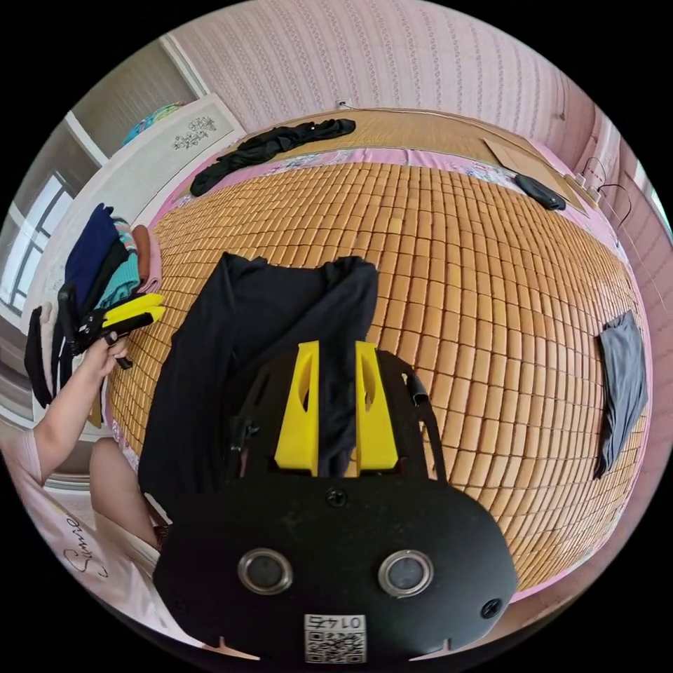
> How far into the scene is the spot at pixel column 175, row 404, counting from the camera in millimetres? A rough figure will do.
It's 236 millimetres away.
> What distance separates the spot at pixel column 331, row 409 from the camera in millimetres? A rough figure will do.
I'd estimate 183 millimetres.
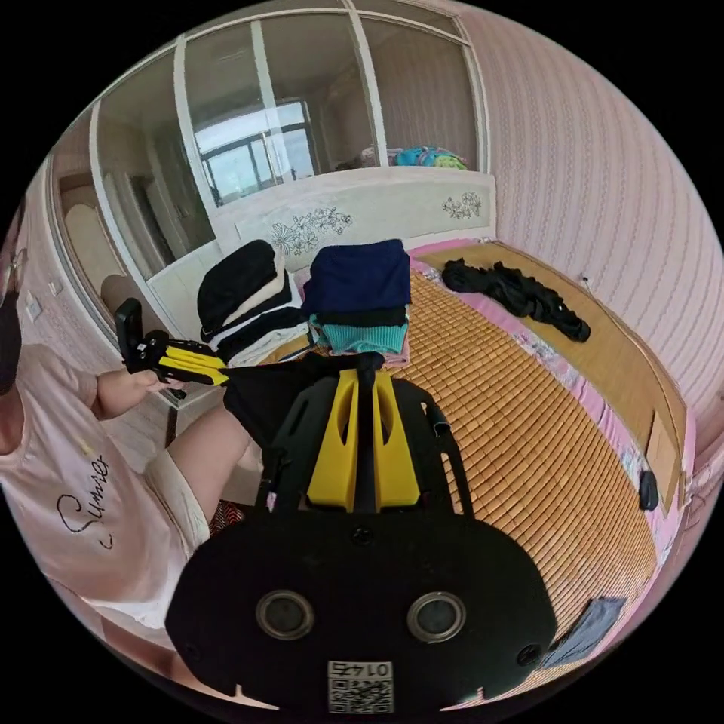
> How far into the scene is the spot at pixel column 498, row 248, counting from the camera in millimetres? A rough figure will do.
It's 1095 millimetres away.
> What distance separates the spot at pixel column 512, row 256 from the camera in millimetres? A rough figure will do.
I'd estimate 1024 millimetres.
